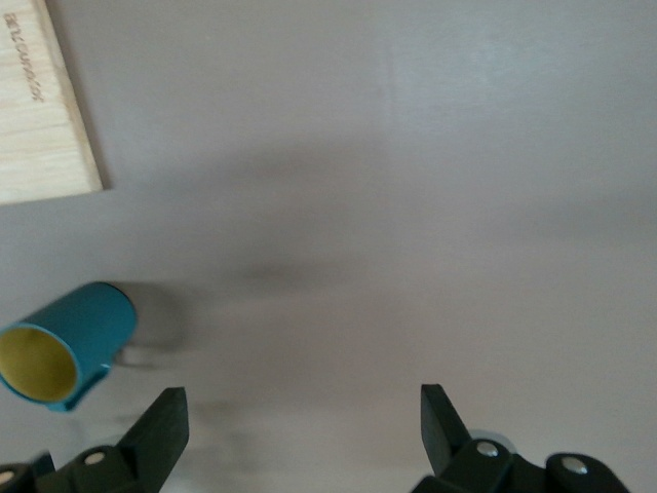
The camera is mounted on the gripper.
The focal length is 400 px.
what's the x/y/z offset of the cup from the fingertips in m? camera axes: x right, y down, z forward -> -0.208, 0.016, 0.181
